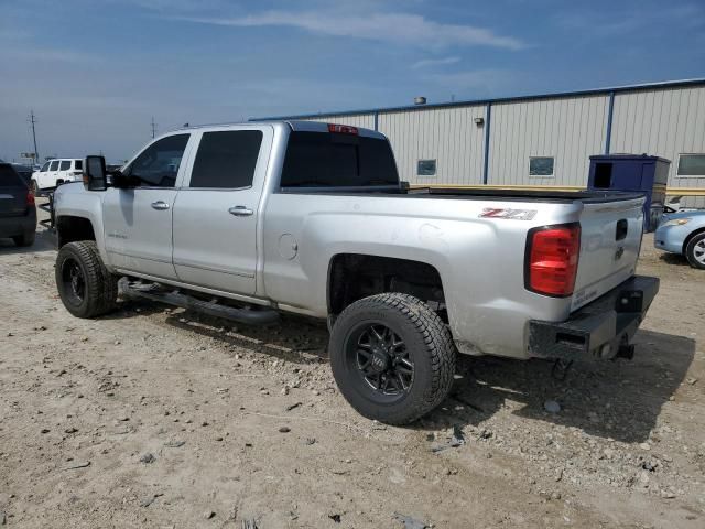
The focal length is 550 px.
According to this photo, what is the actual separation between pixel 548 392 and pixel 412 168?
17.5 meters

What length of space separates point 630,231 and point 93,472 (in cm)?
370

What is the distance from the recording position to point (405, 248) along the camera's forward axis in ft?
10.8

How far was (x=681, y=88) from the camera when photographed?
49.5 feet

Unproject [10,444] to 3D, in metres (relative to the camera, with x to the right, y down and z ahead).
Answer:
(-2.01, 1.06, 3.23)

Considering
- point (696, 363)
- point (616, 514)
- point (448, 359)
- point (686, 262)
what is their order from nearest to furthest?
point (616, 514) → point (448, 359) → point (696, 363) → point (686, 262)

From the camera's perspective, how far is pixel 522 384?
164 inches

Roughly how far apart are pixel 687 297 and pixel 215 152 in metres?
6.24

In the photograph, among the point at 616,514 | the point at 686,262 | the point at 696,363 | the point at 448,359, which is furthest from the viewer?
the point at 686,262

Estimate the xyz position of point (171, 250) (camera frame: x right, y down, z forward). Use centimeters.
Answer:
(-158, -12, 479)

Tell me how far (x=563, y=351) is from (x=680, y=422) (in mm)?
1395

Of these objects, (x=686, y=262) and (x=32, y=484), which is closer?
(x=32, y=484)

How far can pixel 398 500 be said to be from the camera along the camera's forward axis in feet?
9.00

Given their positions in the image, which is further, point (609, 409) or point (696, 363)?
point (696, 363)

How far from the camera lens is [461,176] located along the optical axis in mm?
19656

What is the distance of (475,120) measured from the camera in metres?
18.8

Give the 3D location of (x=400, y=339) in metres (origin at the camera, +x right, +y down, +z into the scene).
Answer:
(0.30, 0.48, 3.47)

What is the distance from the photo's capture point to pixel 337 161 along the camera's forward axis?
471 centimetres

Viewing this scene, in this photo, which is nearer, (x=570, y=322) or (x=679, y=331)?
(x=570, y=322)

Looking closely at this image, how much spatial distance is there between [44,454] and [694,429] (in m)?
3.96

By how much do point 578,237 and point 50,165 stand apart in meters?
29.8

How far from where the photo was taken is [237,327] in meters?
5.49

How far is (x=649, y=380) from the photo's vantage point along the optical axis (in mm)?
4262
